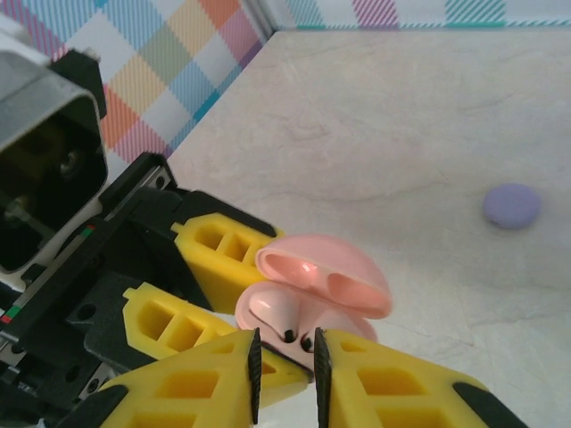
1. Out of the round purple disc at (x=513, y=205) and the pale marble-look counter at (x=401, y=117), which is closer in? Tell me briefly.
The round purple disc, it seems.
2. Give me the depth of the point at (x=161, y=310). Answer in a sentence.
The depth is 4.5 inches.
3. Could you estimate how far the point at (x=540, y=284) is from the camera? Answer in a sentence.
I'd say 12.6 inches.
4. What distance separates the point at (x=421, y=178) from the pale marble-look counter at (x=401, y=117)? Tell me briefly.
Straight line: 4.6 inches.
5. How far do you reckon the point at (x=161, y=310) is from the round purple disc at (x=513, y=205)? Answer in a sentence.
I'd say 14.3 inches.
6. Verify: the point at (x=365, y=345) has smaller depth from the camera than the point at (x=421, y=178). Return a boolean.
true
